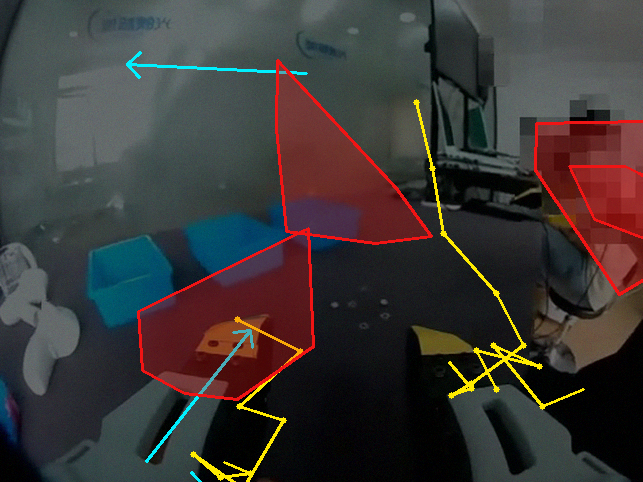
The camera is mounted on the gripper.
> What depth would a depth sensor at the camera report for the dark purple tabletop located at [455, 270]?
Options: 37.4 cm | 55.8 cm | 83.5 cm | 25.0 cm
37.4 cm
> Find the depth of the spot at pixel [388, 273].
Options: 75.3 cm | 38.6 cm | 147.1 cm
38.6 cm
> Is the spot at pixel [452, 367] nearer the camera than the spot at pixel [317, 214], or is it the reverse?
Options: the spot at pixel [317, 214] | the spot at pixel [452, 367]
the spot at pixel [452, 367]
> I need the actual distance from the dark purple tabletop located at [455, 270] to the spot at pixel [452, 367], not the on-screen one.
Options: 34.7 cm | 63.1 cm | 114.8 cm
34.7 cm
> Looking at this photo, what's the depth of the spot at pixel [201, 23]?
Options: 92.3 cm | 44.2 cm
44.2 cm
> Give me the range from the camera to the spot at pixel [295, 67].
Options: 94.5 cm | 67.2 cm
67.2 cm
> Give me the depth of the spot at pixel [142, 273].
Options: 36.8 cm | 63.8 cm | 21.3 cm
36.8 cm
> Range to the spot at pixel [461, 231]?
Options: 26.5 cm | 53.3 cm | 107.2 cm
53.3 cm
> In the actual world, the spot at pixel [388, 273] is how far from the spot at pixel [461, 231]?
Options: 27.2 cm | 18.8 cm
27.2 cm
